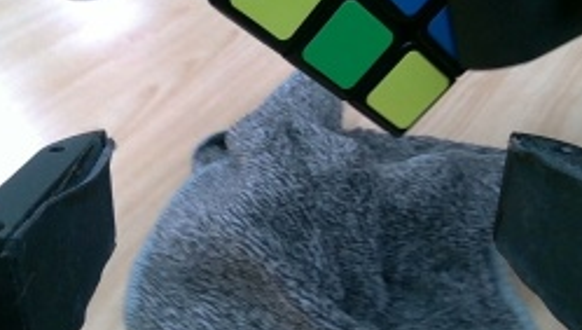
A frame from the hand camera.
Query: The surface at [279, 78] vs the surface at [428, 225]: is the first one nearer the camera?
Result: No.
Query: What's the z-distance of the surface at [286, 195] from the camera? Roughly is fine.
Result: 18 centimetres.
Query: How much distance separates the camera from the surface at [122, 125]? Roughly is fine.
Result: 29 centimetres.
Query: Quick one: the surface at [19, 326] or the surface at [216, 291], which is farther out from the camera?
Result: The surface at [216, 291].
